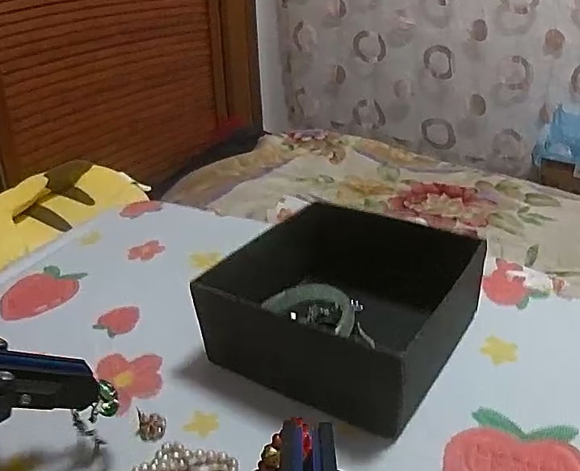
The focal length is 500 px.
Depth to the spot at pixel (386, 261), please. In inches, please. 13.0
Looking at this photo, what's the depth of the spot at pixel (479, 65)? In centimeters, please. 188.4
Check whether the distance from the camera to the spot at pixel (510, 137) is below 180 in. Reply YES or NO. YES
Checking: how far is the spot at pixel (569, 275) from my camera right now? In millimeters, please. 882
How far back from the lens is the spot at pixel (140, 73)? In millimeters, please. 1150
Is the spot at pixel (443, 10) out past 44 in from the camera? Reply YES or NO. YES
